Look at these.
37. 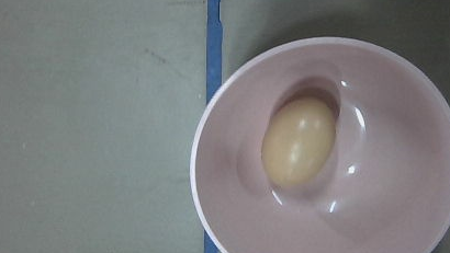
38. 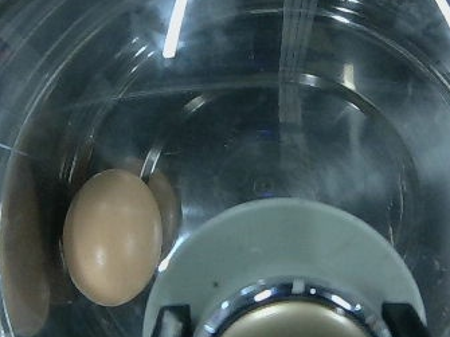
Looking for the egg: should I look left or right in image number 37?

Right.

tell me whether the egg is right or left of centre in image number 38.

Left.

